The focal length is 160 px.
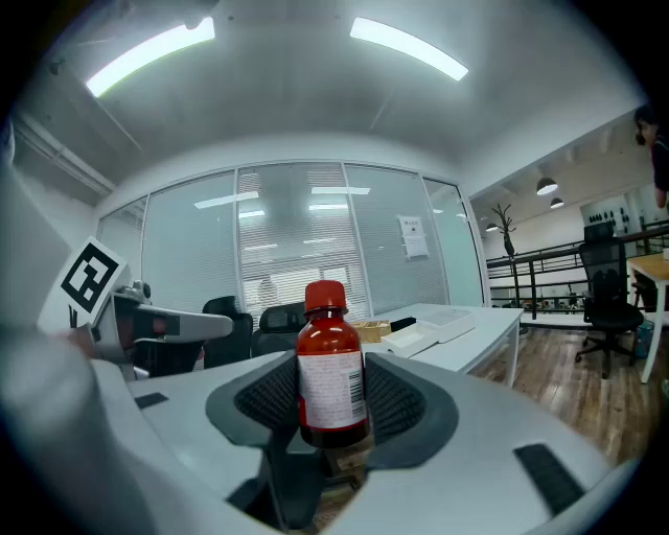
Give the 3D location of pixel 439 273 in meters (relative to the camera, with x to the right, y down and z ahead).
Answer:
(1.211, 0.006, 1.628)

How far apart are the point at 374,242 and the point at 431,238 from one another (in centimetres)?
77.1

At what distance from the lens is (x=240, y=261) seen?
117.0 centimetres

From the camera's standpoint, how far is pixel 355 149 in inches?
61.24

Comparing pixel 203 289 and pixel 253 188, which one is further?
pixel 253 188

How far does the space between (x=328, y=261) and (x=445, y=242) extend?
151.8 centimetres

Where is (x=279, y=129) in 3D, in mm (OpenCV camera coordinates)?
(-623, -1632, 1371)

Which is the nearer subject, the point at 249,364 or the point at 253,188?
the point at 249,364

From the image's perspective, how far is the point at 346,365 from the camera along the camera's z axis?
0.284 feet

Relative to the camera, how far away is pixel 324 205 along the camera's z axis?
1387 millimetres

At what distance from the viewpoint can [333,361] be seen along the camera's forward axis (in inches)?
3.34

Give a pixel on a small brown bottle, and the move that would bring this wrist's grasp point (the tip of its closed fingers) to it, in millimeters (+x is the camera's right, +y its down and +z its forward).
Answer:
[331,376], offset (5, 8, -23)

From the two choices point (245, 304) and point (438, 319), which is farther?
point (245, 304)

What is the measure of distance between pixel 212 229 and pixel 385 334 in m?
1.519

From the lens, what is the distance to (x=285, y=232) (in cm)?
128.1

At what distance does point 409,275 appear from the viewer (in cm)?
152.1

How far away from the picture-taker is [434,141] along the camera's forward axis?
6.459ft

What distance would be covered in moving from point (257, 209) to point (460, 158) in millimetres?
3129
